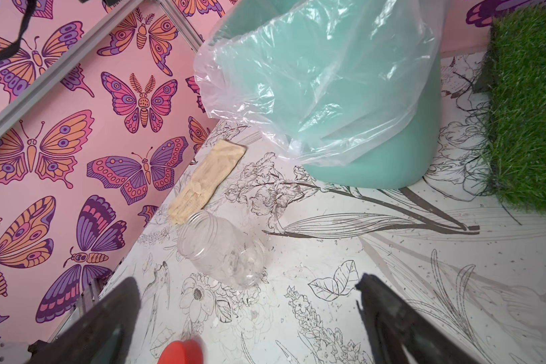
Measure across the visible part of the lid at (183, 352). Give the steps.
Real span ≈ 6.2 cm
Edges: (161, 352), (202, 352)
Span in the image = 202 - 161 = 41 px
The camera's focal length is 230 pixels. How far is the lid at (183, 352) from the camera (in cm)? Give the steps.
Distance = focal length × real span / span in the image = 230 × 6.2 / 41 = 34.8 cm
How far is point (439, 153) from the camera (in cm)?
29.8
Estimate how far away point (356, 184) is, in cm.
32.1
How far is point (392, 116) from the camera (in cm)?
19.4
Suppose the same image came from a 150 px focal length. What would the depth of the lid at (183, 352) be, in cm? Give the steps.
Distance = focal length × real span / span in the image = 150 × 6.2 / 41 = 22.7 cm
